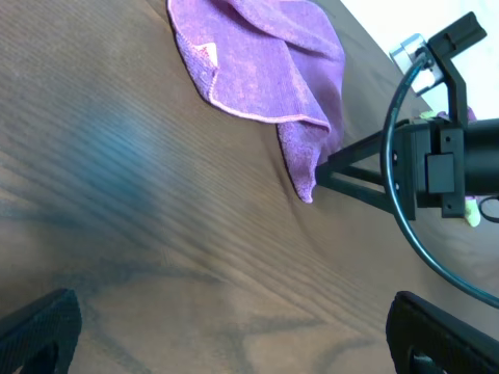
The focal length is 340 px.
To aim the TCP right at the purple cloth at pixel <261, 50>, is that up or down in the image?
=> The gripper should go up.
What left-right shift would put the TCP in line with the purple cloth at pixel <261, 50>?
=> Looks like 3.1 cm right.
Along the gripper's pointing direction, how far is the fingertip plane from the purple cloth at pixel <261, 50>?
=> Approximately 29.5 cm.
